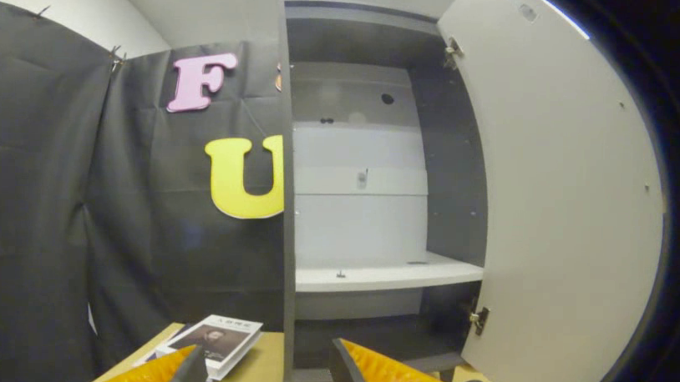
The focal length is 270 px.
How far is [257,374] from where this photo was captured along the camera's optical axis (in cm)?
50.0

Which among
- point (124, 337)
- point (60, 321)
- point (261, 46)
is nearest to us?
point (60, 321)

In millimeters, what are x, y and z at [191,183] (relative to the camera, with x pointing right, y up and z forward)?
(-513, 43, 832)

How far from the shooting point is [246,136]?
91.2cm

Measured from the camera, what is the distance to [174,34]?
6.001 ft

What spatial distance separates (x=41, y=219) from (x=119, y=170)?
381 mm

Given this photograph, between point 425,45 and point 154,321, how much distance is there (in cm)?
139.6

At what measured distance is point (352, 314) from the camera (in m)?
0.64

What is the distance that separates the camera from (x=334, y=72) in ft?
2.52

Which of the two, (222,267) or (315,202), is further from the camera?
(222,267)

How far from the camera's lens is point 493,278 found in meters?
0.40

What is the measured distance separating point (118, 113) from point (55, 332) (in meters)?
1.01

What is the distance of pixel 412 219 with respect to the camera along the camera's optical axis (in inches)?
28.52

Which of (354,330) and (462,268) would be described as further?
(354,330)

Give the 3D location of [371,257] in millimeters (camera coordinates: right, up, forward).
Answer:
(86, -188, 664)

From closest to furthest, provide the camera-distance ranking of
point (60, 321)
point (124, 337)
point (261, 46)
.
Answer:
point (60, 321) → point (124, 337) → point (261, 46)

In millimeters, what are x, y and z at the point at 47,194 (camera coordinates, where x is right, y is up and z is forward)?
(-926, 32, 470)

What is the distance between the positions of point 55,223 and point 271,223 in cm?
78.1

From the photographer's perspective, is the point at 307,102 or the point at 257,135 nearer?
the point at 307,102

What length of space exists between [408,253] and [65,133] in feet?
4.12

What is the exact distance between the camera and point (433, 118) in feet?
2.25

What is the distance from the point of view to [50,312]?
1.213 feet

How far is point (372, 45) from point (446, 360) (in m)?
0.85
